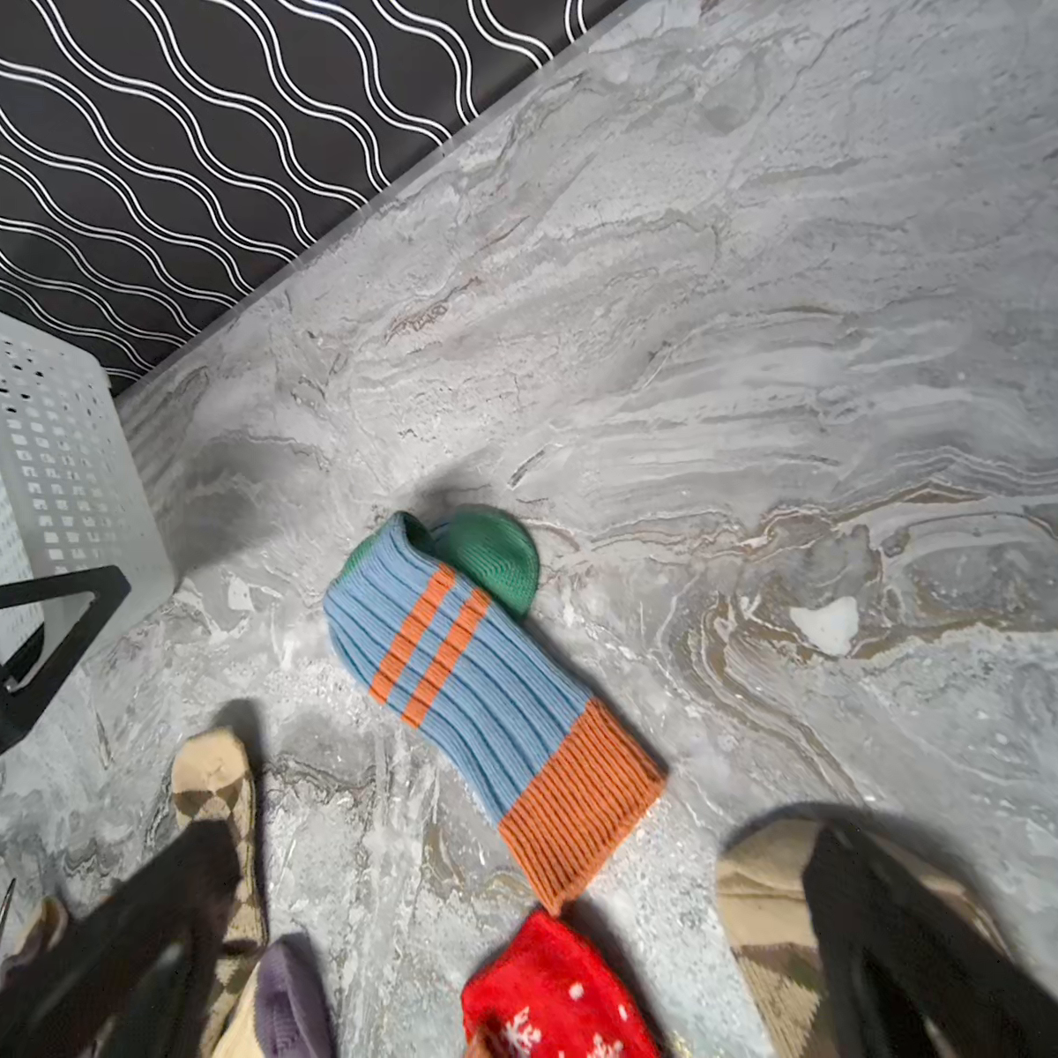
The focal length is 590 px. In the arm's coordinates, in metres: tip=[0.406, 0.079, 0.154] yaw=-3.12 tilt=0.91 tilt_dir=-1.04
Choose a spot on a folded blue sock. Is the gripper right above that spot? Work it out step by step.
Folded blue sock: at (465, 658)
Spot straight below the gripper: (746, 783)
Offset right in the picture ≈ -0.113 m
Offset up in the picture ≈ 0.043 m
Picture right, in the arm's axes = (cos(yaw), sin(yaw)) = (cos(-3.12), sin(-3.12)) = (-1.000, -0.022)
Picture up, in the arm's axes = (-sin(yaw), cos(yaw)) = (0.022, -1.000)
Move = offset right × picture right + offset up × picture up = -0.113 × (-1.000, -0.022) + 0.043 × (0.022, -1.000) = (0.114, -0.041) m
Target = tip + move = (0.406, 0.079) + (0.114, -0.041) = (0.520, 0.038) m
Length of the move = √(0.114² + (-0.041)²) = 0.121 m
Lined up (within 0.02 m)? 0.121 ≥ 0.02, so no
